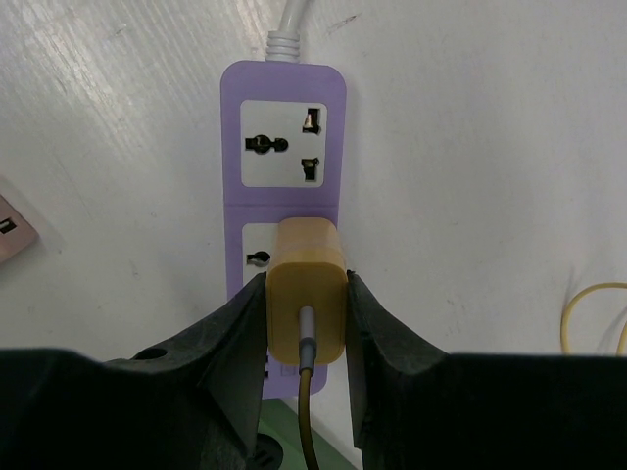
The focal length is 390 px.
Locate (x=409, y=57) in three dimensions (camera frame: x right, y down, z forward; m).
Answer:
(0.041, -0.081, 0.176)

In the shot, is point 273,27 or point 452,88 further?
point 452,88

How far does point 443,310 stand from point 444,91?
126 millimetres

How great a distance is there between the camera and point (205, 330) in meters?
0.085

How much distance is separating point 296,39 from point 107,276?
14.5cm

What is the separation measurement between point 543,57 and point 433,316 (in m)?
0.150

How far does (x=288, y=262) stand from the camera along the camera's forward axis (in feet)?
0.415

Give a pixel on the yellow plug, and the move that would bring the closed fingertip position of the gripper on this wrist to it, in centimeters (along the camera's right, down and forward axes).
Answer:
[307, 259], offset (0.1, -1.0, -2.2)

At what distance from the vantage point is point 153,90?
16.5 cm

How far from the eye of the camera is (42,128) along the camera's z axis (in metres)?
0.163

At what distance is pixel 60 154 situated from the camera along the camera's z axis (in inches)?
6.59

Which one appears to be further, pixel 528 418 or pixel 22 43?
pixel 22 43

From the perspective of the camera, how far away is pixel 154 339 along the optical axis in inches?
8.15

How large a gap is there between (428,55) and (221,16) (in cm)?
9.3

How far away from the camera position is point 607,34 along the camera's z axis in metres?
0.187

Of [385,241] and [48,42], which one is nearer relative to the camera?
[48,42]

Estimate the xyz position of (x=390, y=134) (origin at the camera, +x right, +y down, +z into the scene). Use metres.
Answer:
(0.034, -0.048, 0.188)

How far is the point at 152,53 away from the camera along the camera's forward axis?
0.159 meters
